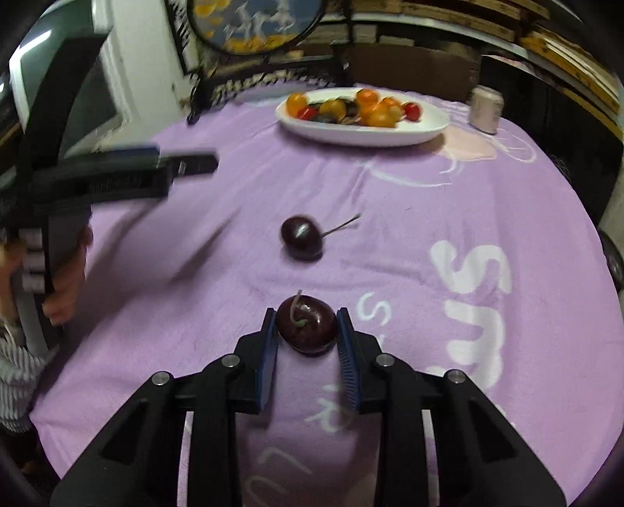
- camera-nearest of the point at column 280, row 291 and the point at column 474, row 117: the point at column 280, row 291
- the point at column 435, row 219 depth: 17.9 cm
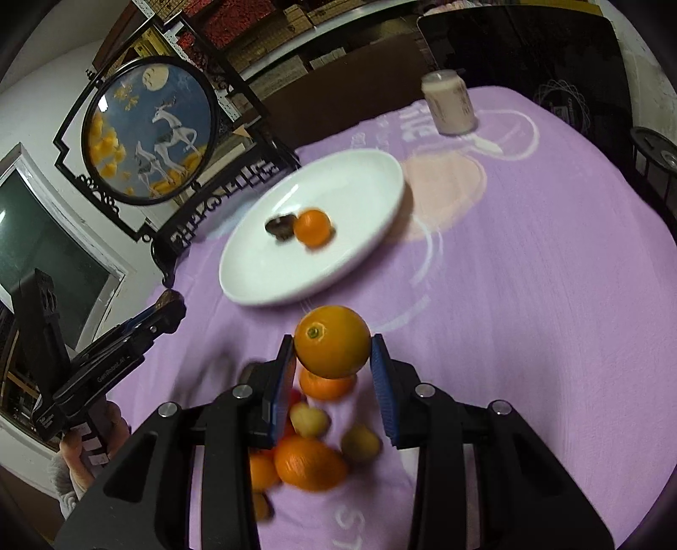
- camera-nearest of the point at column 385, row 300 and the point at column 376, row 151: the point at column 385, row 300
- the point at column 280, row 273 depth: 29.4 cm
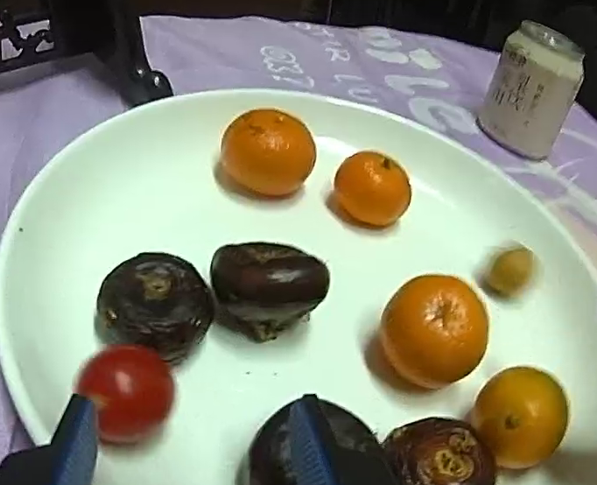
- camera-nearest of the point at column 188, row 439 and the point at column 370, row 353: the point at column 188, row 439
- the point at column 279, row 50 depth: 41.2 cm
